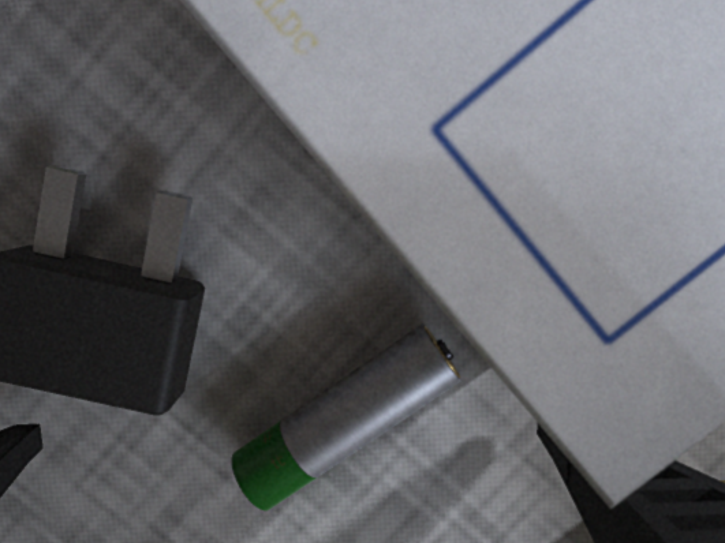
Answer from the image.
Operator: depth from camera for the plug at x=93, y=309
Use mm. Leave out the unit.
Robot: 123
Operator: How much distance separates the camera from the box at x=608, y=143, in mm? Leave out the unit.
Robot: 72
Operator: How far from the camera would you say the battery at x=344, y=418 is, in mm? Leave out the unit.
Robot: 129
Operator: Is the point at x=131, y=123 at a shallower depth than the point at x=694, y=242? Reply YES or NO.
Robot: NO
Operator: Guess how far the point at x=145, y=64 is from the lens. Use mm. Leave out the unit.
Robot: 131
